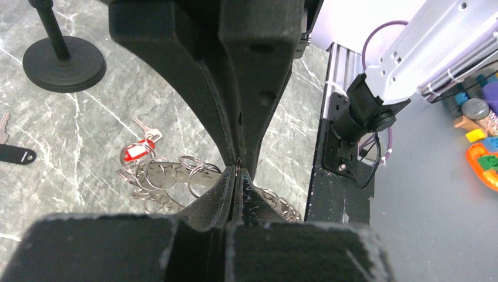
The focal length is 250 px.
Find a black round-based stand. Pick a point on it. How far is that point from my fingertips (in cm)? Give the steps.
Where the fingertips would meet: at (237, 172), depth ≈ 14.9 cm
Black round-based stand: at (63, 60), depth ≈ 39.2 cm
Forward = object depth - fingertip depth = 39.2 - 14.9 = 24.3 cm
Right of the fingertips ≈ -28.3 cm
Down from the fingertips ≈ -14.6 cm
Distance = √(forward² + right² + down²) = √(24.3² + (-28.3)² + (-14.6)²) = 40.1 cm
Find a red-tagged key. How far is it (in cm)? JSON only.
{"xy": [137, 151], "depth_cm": 37.4}
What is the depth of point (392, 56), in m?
0.339
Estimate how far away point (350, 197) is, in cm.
44.7
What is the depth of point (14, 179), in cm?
31.4
